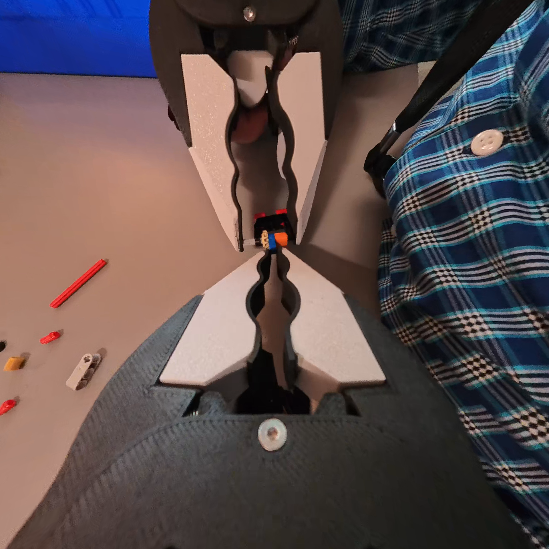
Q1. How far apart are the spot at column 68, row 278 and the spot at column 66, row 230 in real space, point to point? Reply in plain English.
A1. Close to 0.046 m.

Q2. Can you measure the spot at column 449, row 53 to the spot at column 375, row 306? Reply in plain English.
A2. It's about 0.133 m.

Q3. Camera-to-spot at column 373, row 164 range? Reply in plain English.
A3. 0.161 m, roughly.

